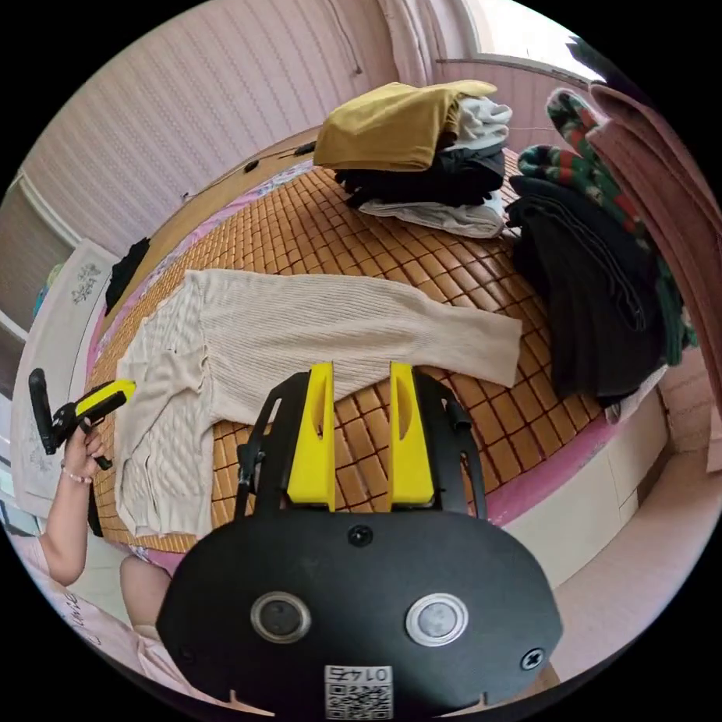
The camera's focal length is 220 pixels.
* **which nearer the surface at column 305, row 299 or the surface at column 220, row 233:** the surface at column 305, row 299
* **depth margin the surface at column 320, row 205 over the surface at column 499, row 216:** 7.8 in
* **camera-to-surface at column 229, row 486 distance:** 10.8 in
* **the surface at column 437, row 326 camera range:** 11.0 in
* **Euclidean the surface at column 437, row 326–the surface at column 220, row 233:** 30.9 in
* **the surface at column 447, row 294 distance from lens:** 11.7 in
